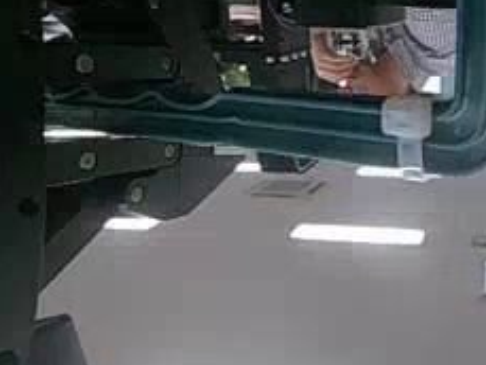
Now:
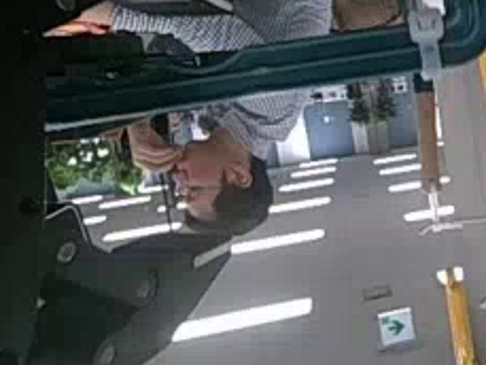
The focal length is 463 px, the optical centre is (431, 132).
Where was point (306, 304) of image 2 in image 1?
[418, 236]
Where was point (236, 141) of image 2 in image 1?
[400, 69]
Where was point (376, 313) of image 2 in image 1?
[484, 260]
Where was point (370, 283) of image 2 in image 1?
[481, 231]
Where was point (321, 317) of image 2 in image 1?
[430, 251]
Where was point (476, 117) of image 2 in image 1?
out of view
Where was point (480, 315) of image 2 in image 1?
out of view
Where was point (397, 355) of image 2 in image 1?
out of view
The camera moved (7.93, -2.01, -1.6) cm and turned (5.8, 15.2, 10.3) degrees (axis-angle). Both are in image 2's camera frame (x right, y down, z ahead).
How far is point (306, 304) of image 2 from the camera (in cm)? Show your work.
Match in image 1: (418, 236)
Lens distortion: small
With the camera's turn undone = (418, 236) rotated by (-5.8, -15.2, -10.3) degrees = (315, 304)
Parallax in x = 315 - 306 = 9 px, too small to triangulate
Estimated depth ≈ 347.1 cm
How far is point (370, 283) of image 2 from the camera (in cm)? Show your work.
Match in image 1: (481, 231)
Lens distortion: small
With the camera's turn undone = (481, 231) rotated by (-5.8, -15.2, -10.3) degrees = (379, 282)
Parallax in x = 379 - 370 = 9 px, too small to triangulate
Estimated depth ≈ 363.8 cm
